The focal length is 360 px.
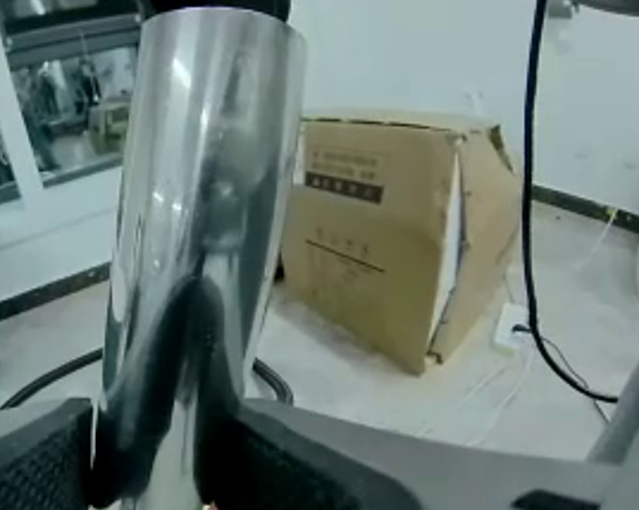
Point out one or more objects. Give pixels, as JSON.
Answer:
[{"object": "chrome vacuum wand", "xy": [191, 191]}, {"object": "power cord", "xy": [525, 229]}]

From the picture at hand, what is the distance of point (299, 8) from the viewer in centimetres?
190.2

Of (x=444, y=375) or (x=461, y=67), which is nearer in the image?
(x=444, y=375)

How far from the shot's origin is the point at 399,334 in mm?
1083

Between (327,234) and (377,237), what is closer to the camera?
(377,237)

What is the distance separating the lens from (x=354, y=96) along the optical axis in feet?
6.653

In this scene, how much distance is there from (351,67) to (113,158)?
1391 mm

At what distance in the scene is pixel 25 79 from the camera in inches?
41.19

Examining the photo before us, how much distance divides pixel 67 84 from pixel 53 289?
95.2 centimetres

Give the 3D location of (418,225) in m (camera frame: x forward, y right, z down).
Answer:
(0.894, 0.229, -0.066)

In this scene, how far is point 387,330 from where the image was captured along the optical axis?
1.109 metres

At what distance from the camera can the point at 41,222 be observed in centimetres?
109.1

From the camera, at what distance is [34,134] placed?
117.6cm

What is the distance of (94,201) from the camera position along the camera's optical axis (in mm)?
1234

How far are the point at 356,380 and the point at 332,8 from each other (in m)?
1.852

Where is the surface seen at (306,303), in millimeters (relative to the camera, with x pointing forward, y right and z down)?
(1365, -43, 177)

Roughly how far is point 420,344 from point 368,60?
1.493 m

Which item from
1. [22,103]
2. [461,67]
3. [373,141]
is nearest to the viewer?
[373,141]
